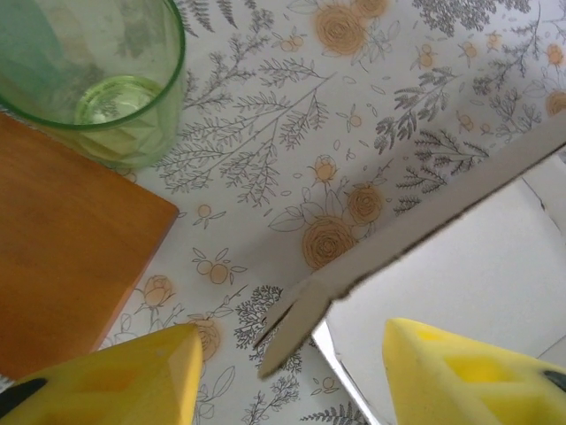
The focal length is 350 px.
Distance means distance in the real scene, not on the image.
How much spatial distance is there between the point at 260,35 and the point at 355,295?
8.03 inches

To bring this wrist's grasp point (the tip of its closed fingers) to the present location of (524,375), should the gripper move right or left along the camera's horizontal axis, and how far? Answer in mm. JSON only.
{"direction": "right", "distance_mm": 42}

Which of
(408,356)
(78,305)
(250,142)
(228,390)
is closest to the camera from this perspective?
(408,356)

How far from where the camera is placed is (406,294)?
247 mm

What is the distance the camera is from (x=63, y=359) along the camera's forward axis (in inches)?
7.18

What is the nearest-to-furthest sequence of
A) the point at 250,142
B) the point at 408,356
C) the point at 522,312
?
the point at 408,356 → the point at 250,142 → the point at 522,312

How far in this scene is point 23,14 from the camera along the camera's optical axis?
150 millimetres

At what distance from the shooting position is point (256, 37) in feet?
0.847

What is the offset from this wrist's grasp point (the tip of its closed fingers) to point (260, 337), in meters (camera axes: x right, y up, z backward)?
(-0.018, -0.045, -0.126)

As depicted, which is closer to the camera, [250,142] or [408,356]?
[408,356]

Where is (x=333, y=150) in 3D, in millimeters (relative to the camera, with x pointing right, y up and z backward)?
(35, 46, -256)

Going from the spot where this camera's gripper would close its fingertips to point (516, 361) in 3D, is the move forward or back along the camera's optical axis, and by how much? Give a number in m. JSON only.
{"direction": "back", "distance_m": 0.027}

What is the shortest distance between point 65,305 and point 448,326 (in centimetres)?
25.1

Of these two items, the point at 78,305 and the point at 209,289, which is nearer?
the point at 78,305

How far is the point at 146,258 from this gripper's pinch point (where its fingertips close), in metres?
0.136

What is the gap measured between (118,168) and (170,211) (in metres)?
0.049

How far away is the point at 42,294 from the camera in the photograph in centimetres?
18.5

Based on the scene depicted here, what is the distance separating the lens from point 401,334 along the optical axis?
0.263 feet

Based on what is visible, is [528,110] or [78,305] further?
[528,110]

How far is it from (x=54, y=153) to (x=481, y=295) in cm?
30.7

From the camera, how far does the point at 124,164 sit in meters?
0.202

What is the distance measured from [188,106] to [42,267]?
0.438ft

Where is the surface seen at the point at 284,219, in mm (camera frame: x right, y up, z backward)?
(-1, -4, -239)

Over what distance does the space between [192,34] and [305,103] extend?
96 millimetres

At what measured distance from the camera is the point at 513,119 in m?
0.297

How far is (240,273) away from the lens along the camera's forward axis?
0.227 meters

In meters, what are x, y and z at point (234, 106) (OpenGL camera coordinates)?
(-0.037, 0.076, -0.246)
